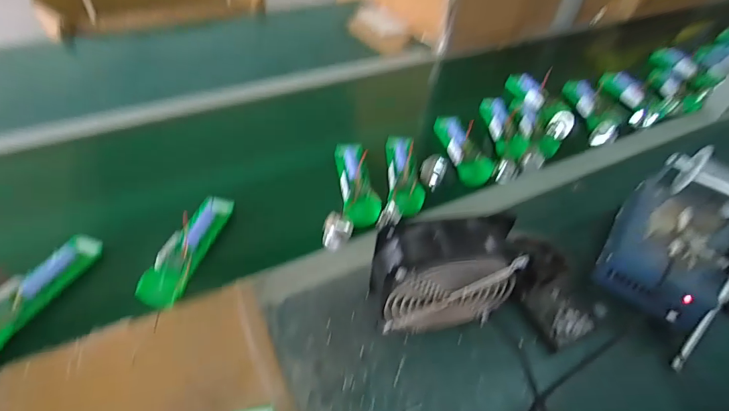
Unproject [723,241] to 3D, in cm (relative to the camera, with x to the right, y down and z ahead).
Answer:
(39.9, 3.9, 42.3)

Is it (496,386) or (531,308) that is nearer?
(496,386)

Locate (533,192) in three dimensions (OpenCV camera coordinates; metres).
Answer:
(0.277, -0.022, 0.623)

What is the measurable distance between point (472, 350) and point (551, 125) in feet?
1.416

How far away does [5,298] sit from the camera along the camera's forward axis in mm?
418

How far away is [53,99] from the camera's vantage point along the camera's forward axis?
101.6 cm

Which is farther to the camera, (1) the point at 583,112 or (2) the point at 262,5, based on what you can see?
(2) the point at 262,5

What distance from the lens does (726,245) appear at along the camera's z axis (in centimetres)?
41.9

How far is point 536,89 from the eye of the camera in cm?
70.8

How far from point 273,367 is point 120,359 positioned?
0.159 meters

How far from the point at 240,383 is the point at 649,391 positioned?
446 mm

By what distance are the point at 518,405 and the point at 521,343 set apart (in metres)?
0.071

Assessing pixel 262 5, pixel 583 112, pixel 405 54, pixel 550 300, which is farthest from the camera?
pixel 262 5

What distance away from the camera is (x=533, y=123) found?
0.662 meters

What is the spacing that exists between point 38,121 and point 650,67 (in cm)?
152.8

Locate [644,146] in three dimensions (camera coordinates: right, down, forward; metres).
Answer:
(0.430, -0.090, 0.584)

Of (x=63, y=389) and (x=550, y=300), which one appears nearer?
(x=63, y=389)

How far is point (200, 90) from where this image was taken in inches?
33.51

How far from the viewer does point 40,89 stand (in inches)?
39.46

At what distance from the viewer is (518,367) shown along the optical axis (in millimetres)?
429

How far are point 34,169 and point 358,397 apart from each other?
0.688 m

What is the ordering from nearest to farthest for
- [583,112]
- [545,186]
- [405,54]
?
[545,186] < [583,112] < [405,54]

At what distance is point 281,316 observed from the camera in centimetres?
44.7
